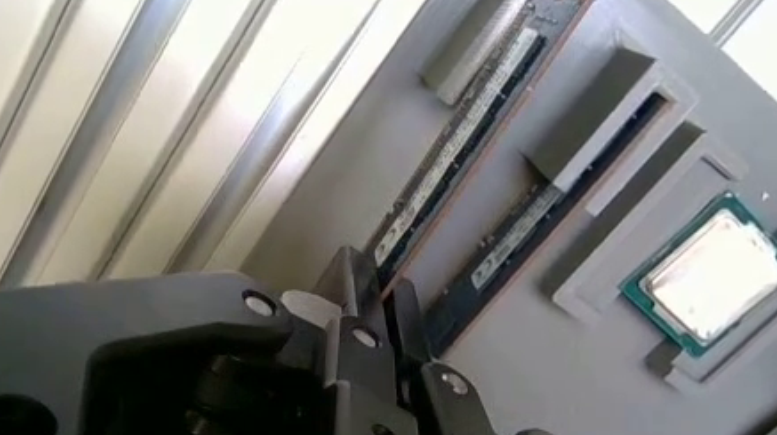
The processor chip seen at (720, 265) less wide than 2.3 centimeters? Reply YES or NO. NO
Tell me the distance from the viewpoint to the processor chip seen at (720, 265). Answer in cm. 19.1
